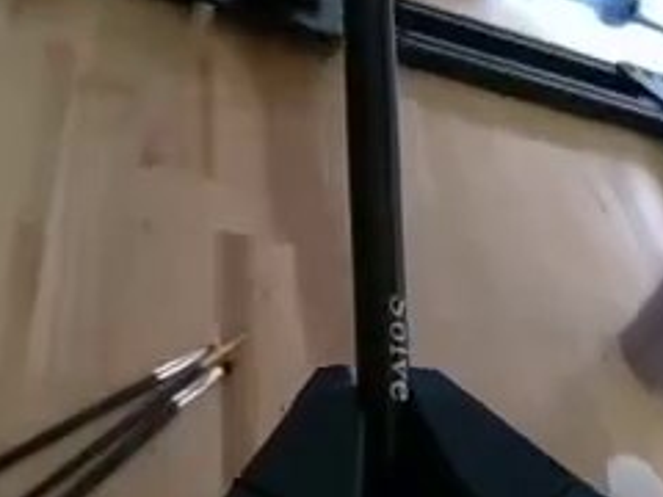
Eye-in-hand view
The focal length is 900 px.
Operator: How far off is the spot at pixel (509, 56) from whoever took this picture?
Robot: Approx. 29.9 inches
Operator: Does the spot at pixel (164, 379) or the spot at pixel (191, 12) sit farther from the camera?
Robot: The spot at pixel (191, 12)
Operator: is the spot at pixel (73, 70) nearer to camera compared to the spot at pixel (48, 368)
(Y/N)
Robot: N
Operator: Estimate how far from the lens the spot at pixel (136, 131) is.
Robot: Approx. 20.2 inches
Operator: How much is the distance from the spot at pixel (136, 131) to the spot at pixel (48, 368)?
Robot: Approx. 7.0 inches
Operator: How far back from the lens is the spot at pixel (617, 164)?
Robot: Approx. 28.1 inches
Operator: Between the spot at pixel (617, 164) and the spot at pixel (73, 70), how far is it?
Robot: Approx. 16.7 inches
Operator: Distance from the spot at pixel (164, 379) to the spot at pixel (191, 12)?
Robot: Approx. 12.5 inches
